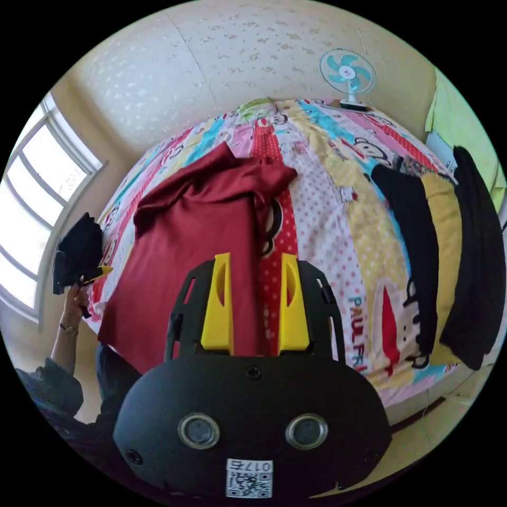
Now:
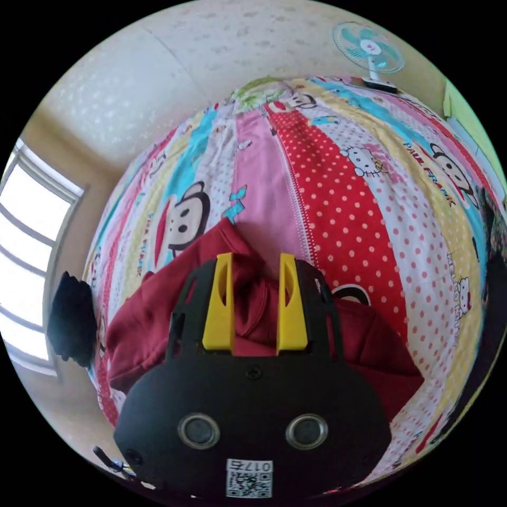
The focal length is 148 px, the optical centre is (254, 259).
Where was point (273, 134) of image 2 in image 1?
[251, 139]
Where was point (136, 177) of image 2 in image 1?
[156, 159]
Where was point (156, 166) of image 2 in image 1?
[175, 152]
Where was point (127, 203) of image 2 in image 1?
[148, 174]
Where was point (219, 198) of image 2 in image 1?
hidden
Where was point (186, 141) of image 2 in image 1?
[199, 138]
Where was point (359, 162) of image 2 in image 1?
[285, 149]
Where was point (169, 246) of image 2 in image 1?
hidden
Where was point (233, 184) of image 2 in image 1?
hidden
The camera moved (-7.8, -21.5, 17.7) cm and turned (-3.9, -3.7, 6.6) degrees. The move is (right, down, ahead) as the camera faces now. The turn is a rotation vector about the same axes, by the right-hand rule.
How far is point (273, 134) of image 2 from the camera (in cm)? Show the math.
Match in image 1: (251, 139)
Lens distortion: too large to triangulate
Depth ≈ 24.7 cm
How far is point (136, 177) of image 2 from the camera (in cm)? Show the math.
Match in image 1: (156, 159)
Lens distortion: too large to triangulate
Depth ≈ 53.1 cm
